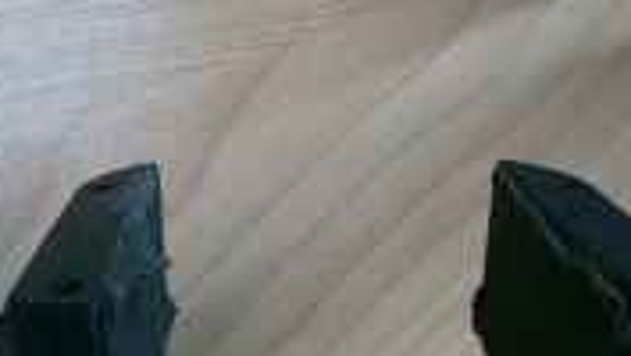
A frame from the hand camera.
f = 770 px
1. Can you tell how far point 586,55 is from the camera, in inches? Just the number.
9.1
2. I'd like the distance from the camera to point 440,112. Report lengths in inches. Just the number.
7.5
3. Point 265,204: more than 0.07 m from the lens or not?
yes
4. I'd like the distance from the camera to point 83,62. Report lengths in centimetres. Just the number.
14.4
